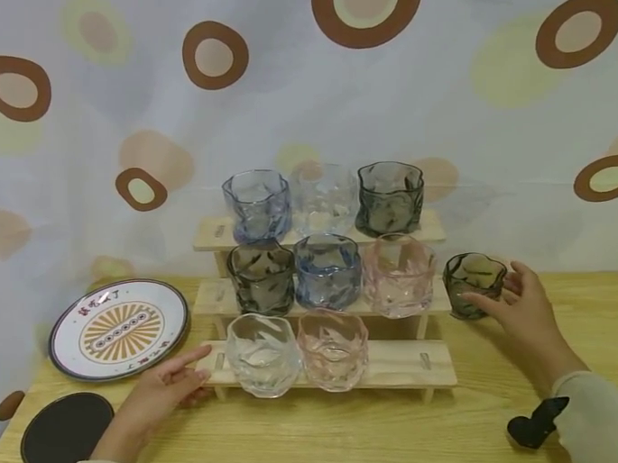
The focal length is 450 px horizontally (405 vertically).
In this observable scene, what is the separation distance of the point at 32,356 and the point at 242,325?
0.30 meters

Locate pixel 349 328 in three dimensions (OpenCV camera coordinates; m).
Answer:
(0.045, 0.122, 0.506)

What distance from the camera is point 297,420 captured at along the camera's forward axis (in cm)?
50.6

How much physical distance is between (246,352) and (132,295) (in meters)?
0.26

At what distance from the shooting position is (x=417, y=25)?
0.46 metres

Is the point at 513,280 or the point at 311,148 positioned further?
the point at 513,280

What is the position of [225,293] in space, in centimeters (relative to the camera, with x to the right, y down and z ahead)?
(-10.3, 8.6, 54.3)

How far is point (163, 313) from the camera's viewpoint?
0.65 meters

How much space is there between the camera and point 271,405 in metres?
0.53

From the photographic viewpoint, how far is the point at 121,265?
701 millimetres

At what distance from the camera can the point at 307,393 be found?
0.54 metres

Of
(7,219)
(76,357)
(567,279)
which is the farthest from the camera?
(567,279)

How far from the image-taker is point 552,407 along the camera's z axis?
17.44 inches

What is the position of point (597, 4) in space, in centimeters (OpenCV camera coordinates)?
(26.4, -23.2, 44.4)

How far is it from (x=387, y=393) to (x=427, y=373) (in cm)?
6.1

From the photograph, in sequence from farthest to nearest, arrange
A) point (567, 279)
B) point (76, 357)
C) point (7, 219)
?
point (567, 279) → point (76, 357) → point (7, 219)

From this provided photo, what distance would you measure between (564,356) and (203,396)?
0.41 meters

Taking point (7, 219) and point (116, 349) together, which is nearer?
point (7, 219)

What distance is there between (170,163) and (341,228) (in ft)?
0.77

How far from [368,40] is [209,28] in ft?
0.52

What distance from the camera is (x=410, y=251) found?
0.52 meters

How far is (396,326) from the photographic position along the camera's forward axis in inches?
27.23
